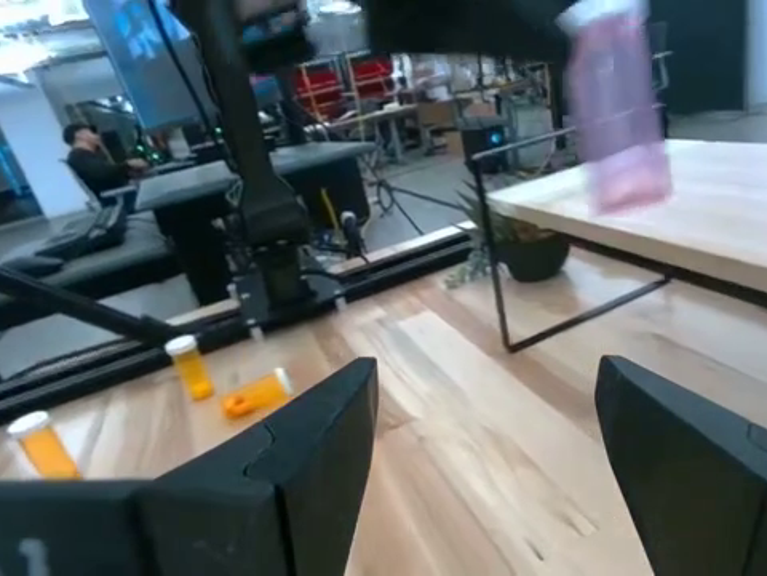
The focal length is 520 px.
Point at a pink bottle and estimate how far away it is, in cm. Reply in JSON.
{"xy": [623, 157], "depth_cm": 15.8}
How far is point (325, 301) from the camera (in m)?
0.648
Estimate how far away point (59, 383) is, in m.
0.586
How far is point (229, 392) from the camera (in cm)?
51.9
